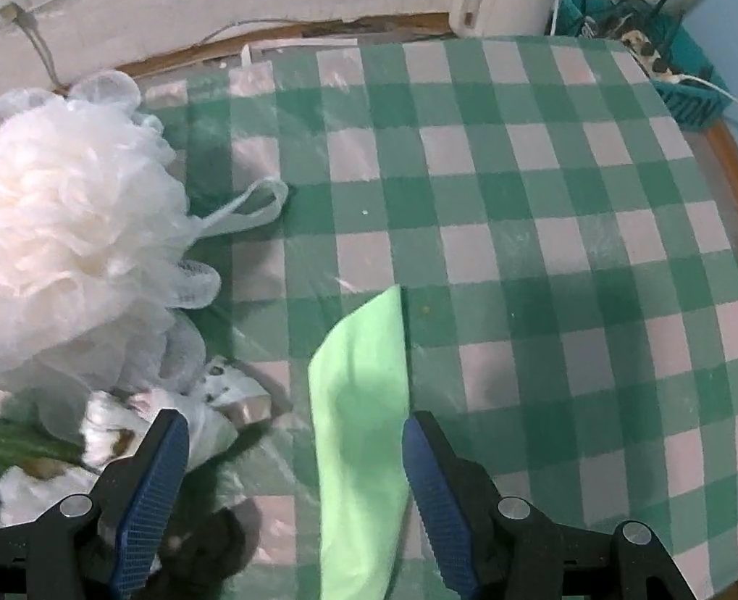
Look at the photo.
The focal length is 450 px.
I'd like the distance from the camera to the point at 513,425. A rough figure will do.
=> It's about 22cm away.
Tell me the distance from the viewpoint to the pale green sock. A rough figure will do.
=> I'd estimate 21cm.
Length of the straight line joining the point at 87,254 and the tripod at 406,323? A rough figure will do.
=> There isn't a tripod in this view.
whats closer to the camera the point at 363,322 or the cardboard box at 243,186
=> I don't see a cardboard box.
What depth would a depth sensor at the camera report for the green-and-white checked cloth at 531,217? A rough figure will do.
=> Roughly 26cm.
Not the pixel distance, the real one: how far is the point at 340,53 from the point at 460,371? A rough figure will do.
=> I get 22cm.
